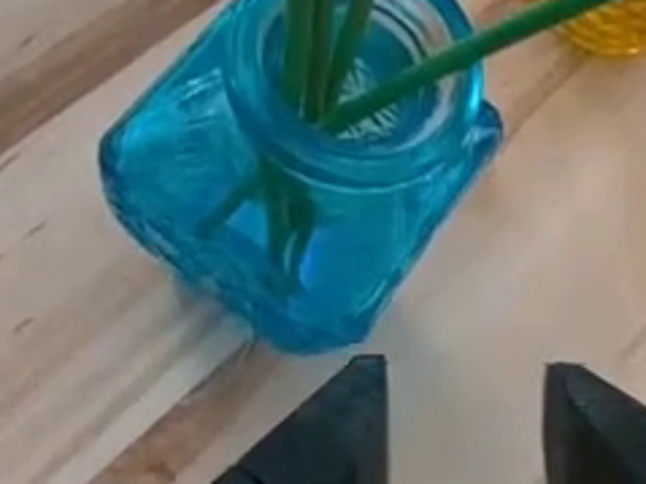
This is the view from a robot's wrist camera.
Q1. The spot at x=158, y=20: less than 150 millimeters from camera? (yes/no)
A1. no

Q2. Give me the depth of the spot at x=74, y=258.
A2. approximately 260 millimeters

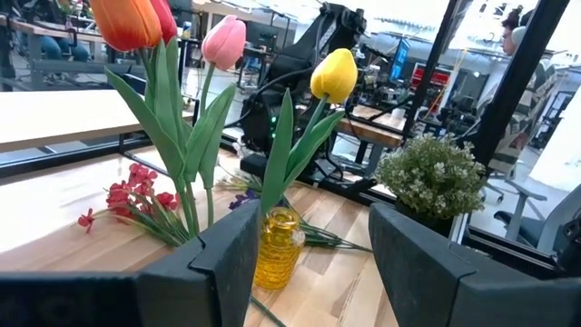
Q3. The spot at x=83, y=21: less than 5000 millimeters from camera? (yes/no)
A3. yes

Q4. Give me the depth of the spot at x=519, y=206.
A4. approximately 1768 millimeters

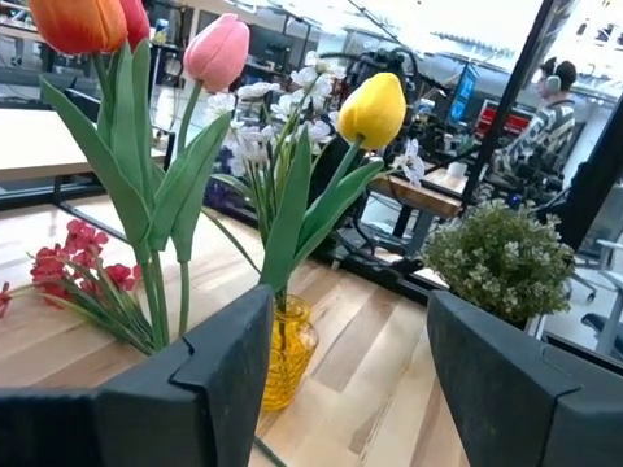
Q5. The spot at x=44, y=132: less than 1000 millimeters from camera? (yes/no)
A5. yes

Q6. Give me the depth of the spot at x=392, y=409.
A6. approximately 454 millimeters

